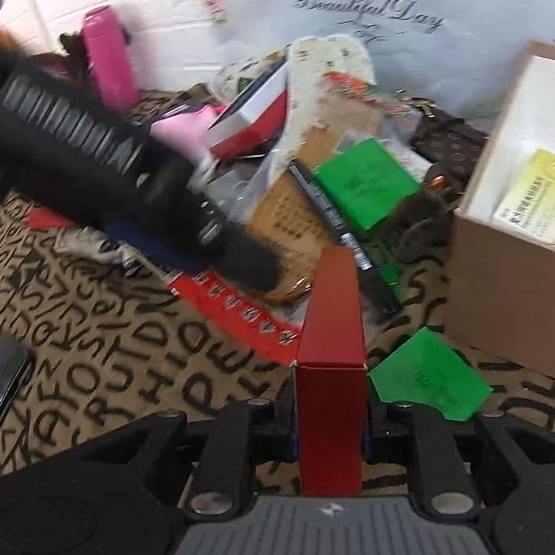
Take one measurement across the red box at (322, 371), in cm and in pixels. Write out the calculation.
True span ≈ 1.6 cm
Edges: (295, 371), (366, 371)
Span in pixels = 366 − 295 = 71 px
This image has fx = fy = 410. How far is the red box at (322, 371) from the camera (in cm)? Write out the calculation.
Depth = focal length × true span / span in pixels = 410 × 1.6 / 71 = 9.2 cm
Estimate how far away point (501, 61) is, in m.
0.297
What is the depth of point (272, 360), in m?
0.273
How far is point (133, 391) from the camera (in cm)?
27.2
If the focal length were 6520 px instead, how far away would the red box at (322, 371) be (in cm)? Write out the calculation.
Depth = focal length × true span / span in pixels = 6520 × 1.6 / 71 = 146.9 cm
